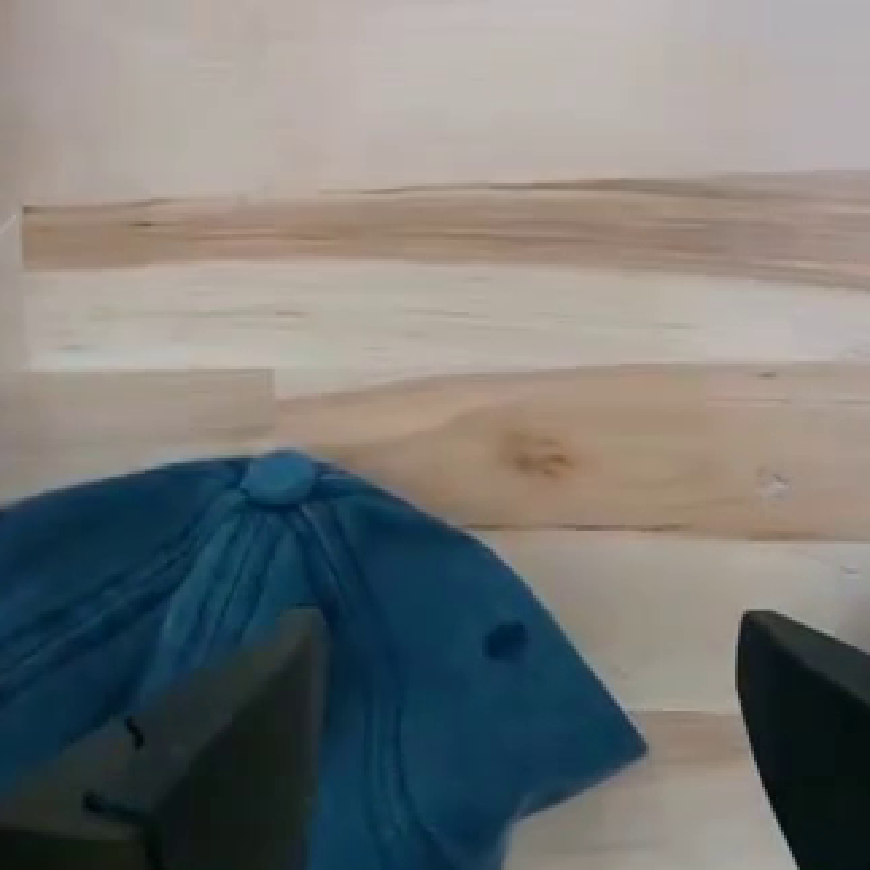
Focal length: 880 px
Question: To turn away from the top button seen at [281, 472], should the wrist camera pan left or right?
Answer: Right

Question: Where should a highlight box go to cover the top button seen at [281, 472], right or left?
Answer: Left

